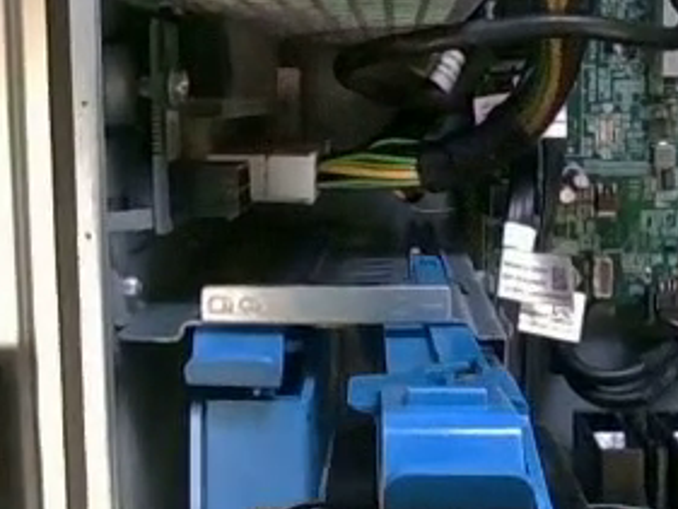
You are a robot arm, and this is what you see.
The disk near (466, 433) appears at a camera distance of 0.12 meters.
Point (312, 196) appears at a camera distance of 0.22 meters.
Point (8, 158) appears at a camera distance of 0.33 meters.
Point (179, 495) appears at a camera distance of 0.19 meters.
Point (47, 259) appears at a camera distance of 0.33 meters.
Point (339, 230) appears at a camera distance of 0.23 meters.
